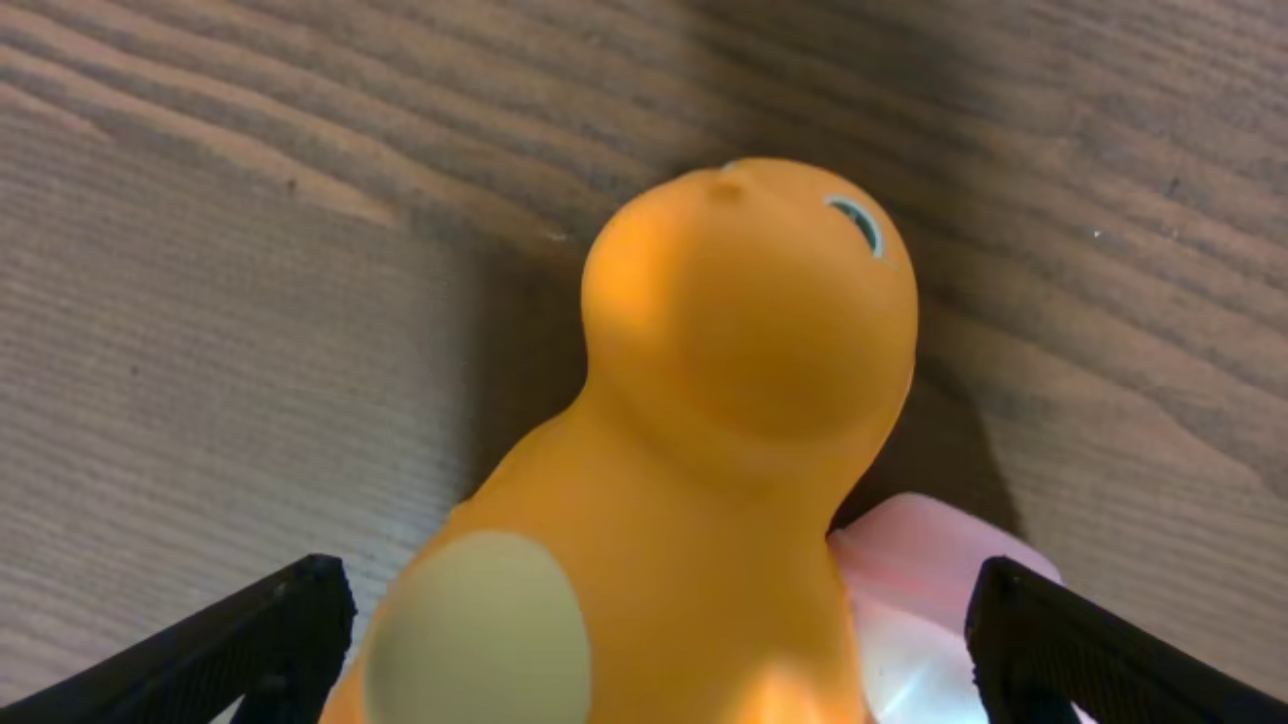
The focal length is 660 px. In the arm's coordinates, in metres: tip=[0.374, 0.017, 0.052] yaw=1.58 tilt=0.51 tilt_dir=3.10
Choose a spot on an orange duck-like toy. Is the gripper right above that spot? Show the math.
Orange duck-like toy: at (618, 596)
Where the gripper would land: (641, 591)
Offset right in the image ≈ -0.003 m
Offset up in the image ≈ 0.000 m
Image right, in the arm's axes = (cos(yaw), sin(yaw)) = (cos(1.58), sin(1.58)) = (-0.009, 1.000)
Image up, in the arm's axes = (-sin(yaw), cos(yaw)) = (-1.000, -0.009)
Move = offset right × image right + offset up × image up = -0.003 × (-0.009, 1.000) + 0.000 × (-1.000, -0.009) = (0.000, -0.003) m
Target = tip + move = (0.374, 0.017) + (0.000, -0.003) = (0.374, 0.014) m
Length of the move = √(0.000² + (-0.003)²) = 0.003 m
Lined up (within 0.02 m)? 0.003 < 0.02, so yes
